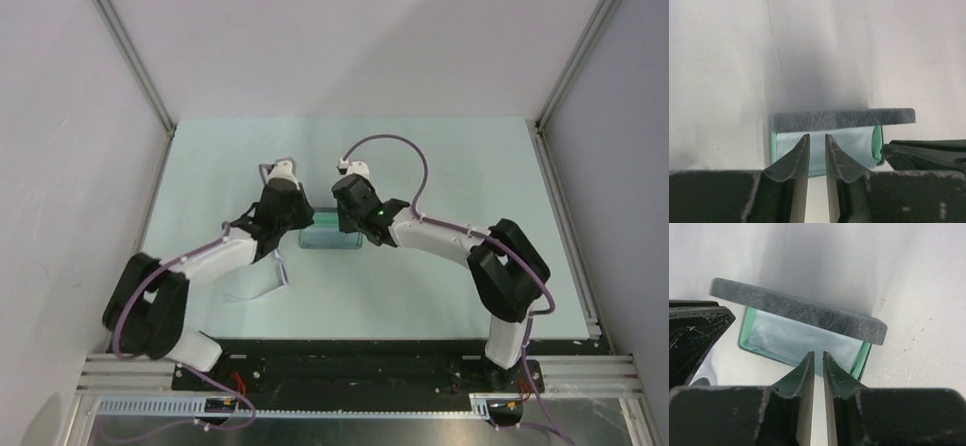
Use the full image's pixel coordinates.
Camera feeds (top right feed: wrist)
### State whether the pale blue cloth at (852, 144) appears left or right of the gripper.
right

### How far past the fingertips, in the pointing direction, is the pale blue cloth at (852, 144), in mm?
approx. 52 millimetres

